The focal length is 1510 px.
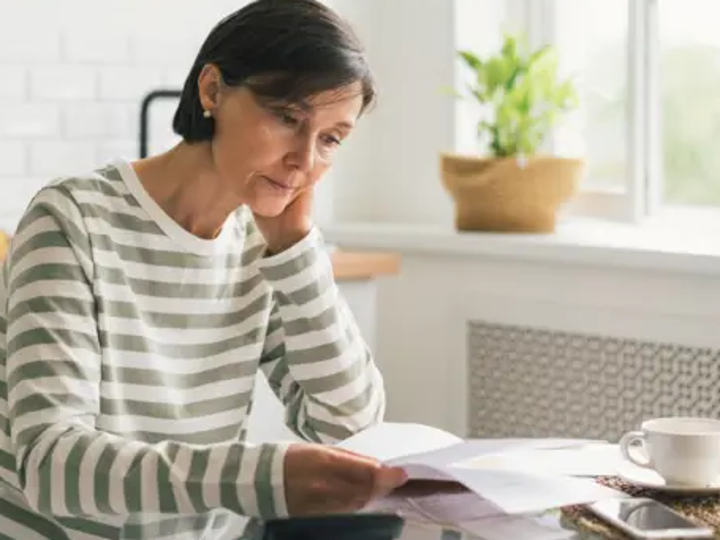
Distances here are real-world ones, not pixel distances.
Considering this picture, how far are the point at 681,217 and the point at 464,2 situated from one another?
0.72 metres

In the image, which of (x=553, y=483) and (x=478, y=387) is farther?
(x=478, y=387)

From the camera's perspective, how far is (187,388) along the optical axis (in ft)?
5.63

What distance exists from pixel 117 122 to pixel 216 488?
2137mm

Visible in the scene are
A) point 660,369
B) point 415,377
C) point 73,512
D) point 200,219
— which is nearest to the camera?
point 73,512

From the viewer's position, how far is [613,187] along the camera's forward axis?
136 inches

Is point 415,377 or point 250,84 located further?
point 415,377

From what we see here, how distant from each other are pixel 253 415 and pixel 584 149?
111 centimetres

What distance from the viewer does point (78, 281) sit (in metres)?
1.55

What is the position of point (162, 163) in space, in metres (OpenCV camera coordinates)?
(-0.23, -0.12, 1.74)

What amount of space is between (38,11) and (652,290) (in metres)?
1.43

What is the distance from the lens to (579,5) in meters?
3.51

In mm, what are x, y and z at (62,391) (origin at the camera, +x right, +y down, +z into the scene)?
(-288, 118, 1458)

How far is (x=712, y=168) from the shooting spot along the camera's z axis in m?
3.23

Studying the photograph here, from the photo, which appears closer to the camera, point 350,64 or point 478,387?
point 350,64

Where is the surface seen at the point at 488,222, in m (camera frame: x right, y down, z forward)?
(0.28, -0.10, 3.26)

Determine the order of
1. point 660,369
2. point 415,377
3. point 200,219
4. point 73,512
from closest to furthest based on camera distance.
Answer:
1. point 73,512
2. point 200,219
3. point 660,369
4. point 415,377

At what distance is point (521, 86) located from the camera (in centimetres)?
323

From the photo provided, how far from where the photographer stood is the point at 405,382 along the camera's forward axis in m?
3.47

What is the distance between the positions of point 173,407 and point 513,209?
1654 mm

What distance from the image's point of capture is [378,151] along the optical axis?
3.75 metres

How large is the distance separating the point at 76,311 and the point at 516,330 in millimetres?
1774

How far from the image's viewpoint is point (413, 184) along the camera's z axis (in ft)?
12.0
